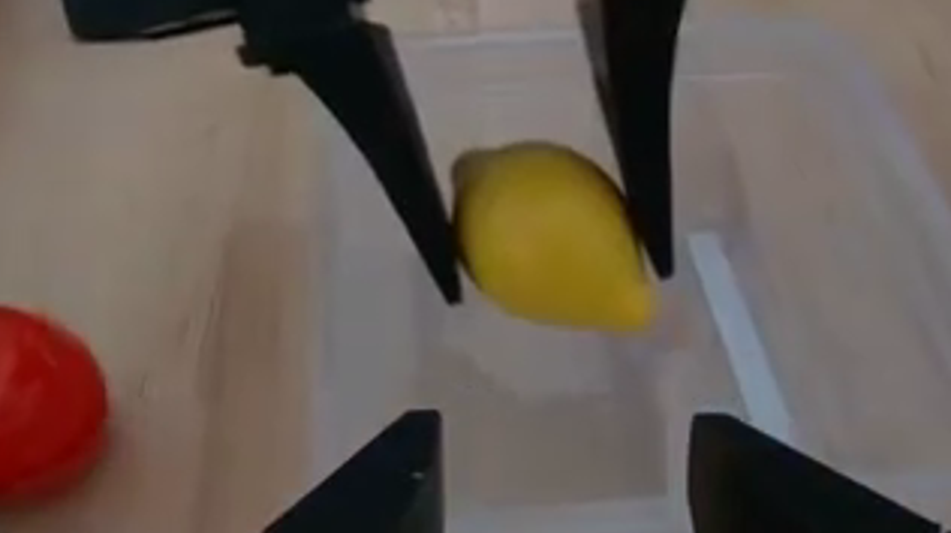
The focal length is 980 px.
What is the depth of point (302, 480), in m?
0.287
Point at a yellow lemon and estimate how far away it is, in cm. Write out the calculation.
Position in the image: (549, 239)
Edge pixels: (455, 237), (636, 237)
Apparent span = 636 - 455 = 181 px
True span ~ 4.4 cm
Depth = focal length * true span / apparent span = 980 * 4.4 / 181 = 23.8 cm
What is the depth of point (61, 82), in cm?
39.6
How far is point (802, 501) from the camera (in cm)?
8.2
